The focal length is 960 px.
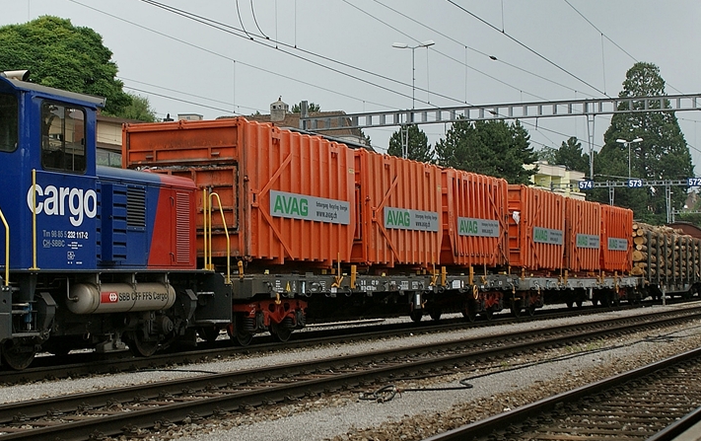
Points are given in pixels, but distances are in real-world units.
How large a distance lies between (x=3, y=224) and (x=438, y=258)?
43.6 feet

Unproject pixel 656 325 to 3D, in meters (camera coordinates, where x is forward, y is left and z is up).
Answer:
(24.41, -7.58, -2.60)

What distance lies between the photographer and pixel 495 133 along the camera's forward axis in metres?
71.1

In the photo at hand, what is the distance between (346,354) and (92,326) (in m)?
4.21

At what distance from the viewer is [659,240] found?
39576mm

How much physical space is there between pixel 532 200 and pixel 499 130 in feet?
144

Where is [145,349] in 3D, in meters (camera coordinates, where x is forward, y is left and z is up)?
(13.86, 2.99, -1.89)

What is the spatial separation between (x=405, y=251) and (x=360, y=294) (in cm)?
181

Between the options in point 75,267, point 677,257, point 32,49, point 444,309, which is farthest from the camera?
point 32,49

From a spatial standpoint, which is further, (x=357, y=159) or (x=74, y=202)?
(x=357, y=159)

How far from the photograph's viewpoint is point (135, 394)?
33.1ft

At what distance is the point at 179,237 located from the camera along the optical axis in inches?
566

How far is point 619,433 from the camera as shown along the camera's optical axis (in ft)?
29.3

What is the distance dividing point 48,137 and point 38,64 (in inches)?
1790

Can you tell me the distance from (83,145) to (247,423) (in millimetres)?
4804

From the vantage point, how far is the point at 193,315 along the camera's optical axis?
14552mm

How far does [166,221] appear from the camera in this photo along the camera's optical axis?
548 inches

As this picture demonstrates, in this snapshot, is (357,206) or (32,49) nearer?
(357,206)

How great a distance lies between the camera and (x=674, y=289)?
40.9 metres

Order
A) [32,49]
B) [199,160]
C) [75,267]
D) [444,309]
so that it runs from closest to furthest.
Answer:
[75,267]
[199,160]
[444,309]
[32,49]

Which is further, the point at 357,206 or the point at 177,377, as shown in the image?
the point at 357,206

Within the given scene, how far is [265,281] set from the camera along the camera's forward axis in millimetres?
15568

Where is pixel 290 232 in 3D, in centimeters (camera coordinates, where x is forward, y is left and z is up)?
(1687, 106, -21)
